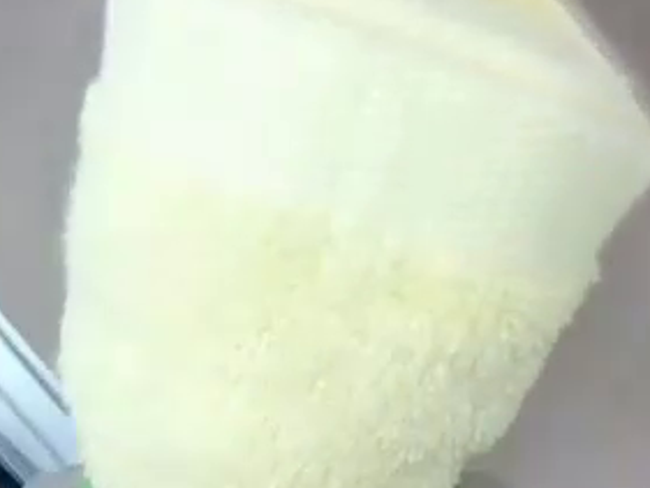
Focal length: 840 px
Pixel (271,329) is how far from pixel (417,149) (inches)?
1.0 in

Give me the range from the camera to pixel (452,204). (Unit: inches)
3.5 in

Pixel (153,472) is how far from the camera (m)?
0.100 m

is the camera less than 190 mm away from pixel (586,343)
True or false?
false

